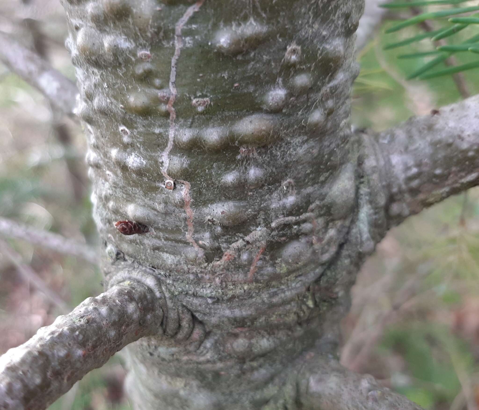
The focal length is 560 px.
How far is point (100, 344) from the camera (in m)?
0.113
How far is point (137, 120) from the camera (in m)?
0.117
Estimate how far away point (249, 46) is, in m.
0.109
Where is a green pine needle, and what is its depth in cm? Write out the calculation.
Location: (412, 40)
Endpoints: (383, 48), (443, 30)
Apparent size = sqrt((443 - 383)**2 + (48 - 30)**2) = 63 px
Actual size ~ 1.8 cm
Depth = focal length * actual size / apparent size = 560 * 1.8 / 63 = 16.0 cm
